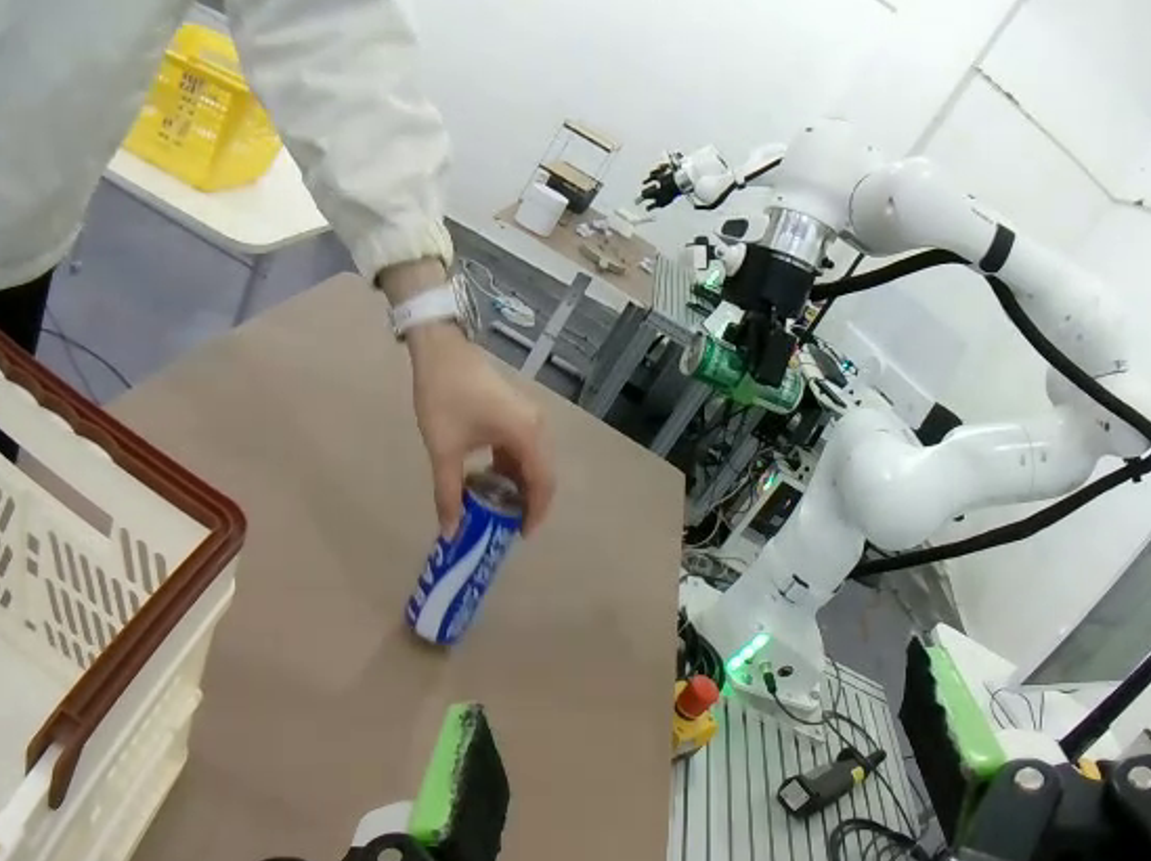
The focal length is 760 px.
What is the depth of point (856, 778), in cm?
94.8
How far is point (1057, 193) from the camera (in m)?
3.22
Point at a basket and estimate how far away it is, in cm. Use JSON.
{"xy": [110, 545], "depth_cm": 29.9}
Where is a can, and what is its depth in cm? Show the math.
Position in the image: (464, 564)
Endpoints: (437, 545), (495, 573)
Span in pixels = sqrt((495 - 437)^2 + (573 - 545)^2) = 64 px
Real span: about 4.7 cm
Distance = focal length * real span / span in pixels = 760 * 4.7 / 64 = 55.8 cm
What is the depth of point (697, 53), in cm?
315.0
